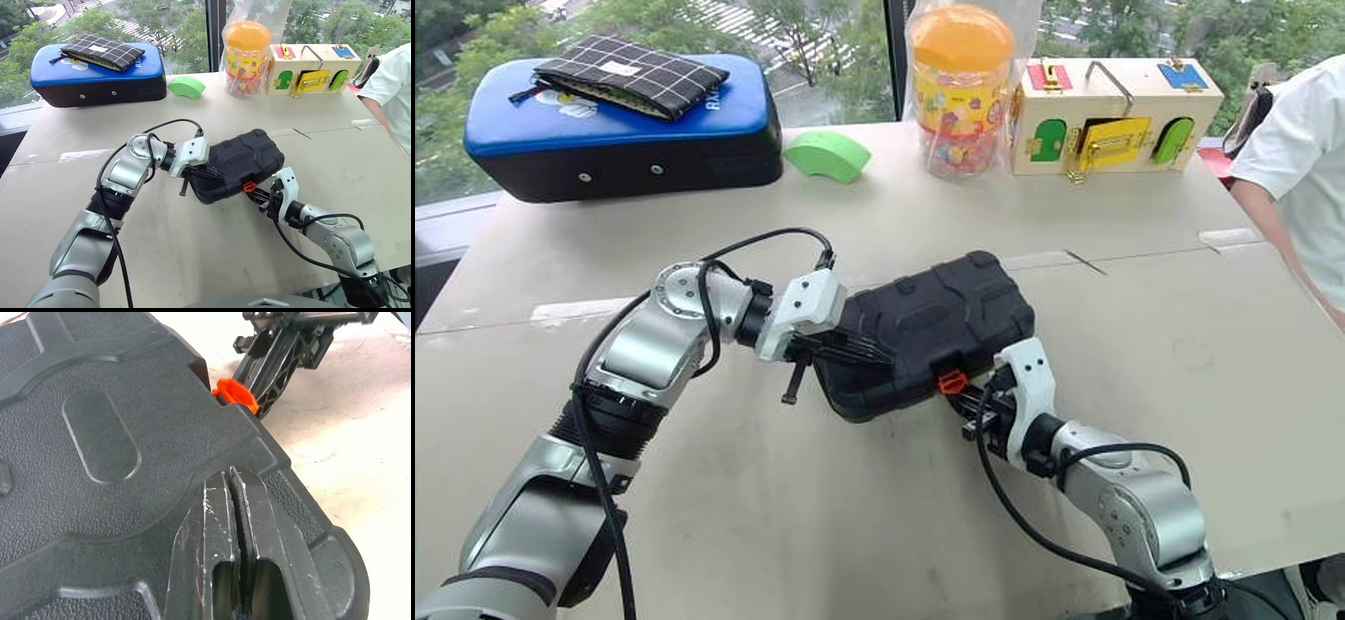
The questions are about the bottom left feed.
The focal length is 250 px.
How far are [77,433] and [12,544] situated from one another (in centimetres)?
5.1

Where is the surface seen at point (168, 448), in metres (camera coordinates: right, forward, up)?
(-0.017, 0.113, 0.008)

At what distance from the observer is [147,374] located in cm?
13.5

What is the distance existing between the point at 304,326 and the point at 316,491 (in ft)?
0.319

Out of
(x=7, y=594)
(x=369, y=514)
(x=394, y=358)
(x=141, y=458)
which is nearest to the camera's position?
(x=7, y=594)

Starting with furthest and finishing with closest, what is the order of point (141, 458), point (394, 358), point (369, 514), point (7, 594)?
point (394, 358) → point (369, 514) → point (141, 458) → point (7, 594)

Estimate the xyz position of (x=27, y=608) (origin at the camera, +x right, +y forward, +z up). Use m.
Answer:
(-0.058, 0.081, -0.046)

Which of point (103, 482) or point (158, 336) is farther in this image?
point (158, 336)

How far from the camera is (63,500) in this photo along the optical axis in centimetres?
10.0

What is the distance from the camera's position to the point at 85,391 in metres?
0.126

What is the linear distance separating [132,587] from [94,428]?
0.072 m

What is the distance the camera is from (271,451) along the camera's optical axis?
0.129 metres

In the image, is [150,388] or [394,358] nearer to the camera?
[150,388]

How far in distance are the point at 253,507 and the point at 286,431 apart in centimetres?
11.5

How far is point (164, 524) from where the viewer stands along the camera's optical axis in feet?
0.310

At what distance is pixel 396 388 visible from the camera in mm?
205

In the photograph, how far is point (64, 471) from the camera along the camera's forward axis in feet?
0.347

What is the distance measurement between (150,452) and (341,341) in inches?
8.70

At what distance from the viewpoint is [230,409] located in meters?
0.131

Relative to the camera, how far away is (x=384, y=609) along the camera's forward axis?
11.3cm

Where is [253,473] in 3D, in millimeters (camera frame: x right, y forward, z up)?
(17, 91, -3)

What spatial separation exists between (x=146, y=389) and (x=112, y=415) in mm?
23

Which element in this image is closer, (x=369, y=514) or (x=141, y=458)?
(x=141, y=458)
